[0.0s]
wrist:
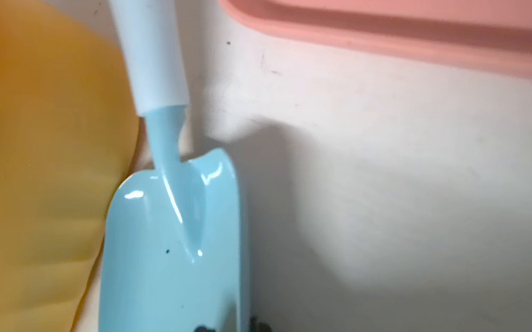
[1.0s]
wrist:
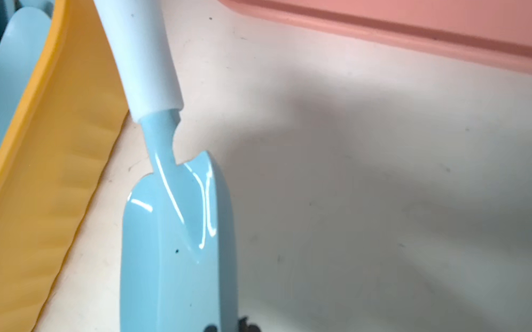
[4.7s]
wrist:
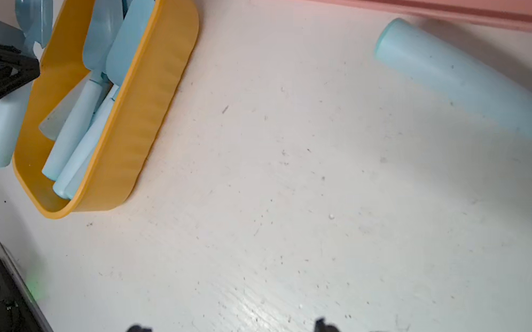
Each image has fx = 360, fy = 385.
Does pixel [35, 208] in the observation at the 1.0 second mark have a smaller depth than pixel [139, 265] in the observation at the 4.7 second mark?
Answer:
yes
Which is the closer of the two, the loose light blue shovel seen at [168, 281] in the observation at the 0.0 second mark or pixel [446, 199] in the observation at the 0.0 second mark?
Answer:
pixel [446, 199] in the observation at the 0.0 second mark
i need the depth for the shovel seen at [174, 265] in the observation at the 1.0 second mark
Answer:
about 121 millimetres
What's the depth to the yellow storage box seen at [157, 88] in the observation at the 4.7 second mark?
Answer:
about 314 millimetres
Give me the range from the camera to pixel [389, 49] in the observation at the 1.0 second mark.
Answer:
about 149 millimetres
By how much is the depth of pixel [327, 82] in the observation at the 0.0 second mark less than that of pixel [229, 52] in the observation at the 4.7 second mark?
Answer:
217 millimetres
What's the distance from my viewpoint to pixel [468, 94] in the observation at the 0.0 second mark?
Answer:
about 82 millimetres
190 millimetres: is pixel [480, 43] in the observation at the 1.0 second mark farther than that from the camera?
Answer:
no
